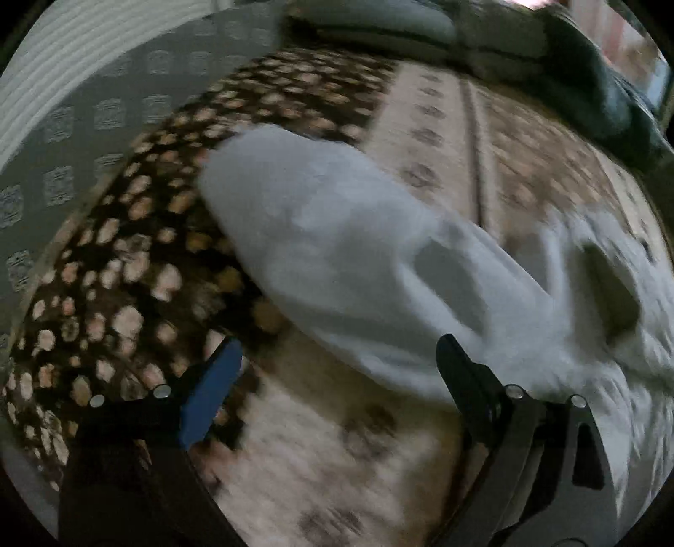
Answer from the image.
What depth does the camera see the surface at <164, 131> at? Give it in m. About 0.383 m
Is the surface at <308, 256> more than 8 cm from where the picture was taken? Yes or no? Yes
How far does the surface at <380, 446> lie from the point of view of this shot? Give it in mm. About 171 mm
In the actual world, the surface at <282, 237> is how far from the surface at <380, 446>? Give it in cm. About 18.2 cm
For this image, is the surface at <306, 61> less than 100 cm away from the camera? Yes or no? Yes
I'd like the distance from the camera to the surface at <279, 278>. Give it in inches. About 7.4 in
